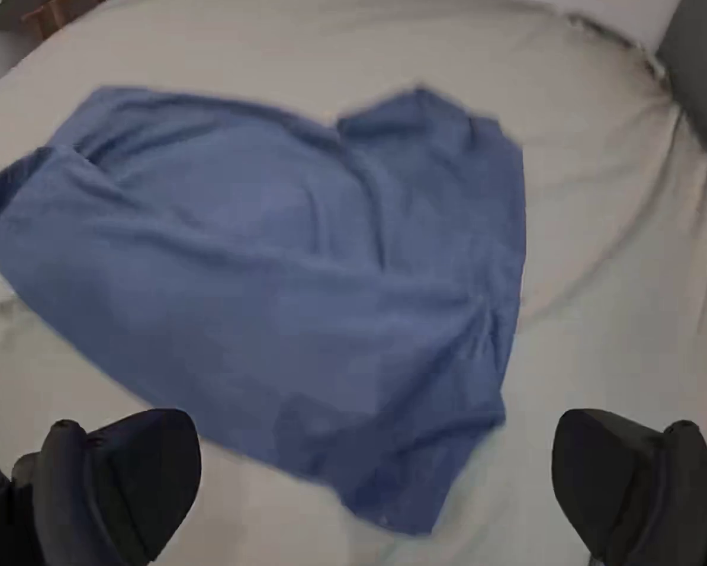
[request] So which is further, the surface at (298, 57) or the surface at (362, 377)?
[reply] I'd go with the surface at (298, 57).
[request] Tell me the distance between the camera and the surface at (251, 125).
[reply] Maybe 362 millimetres.
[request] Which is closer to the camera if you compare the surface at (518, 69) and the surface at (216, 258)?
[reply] Going with the surface at (216, 258).
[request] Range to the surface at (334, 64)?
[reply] It's about 433 millimetres away.
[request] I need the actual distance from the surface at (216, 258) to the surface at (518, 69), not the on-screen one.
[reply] Around 591 millimetres, point to point.
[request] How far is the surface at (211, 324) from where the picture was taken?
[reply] Maybe 252 millimetres.
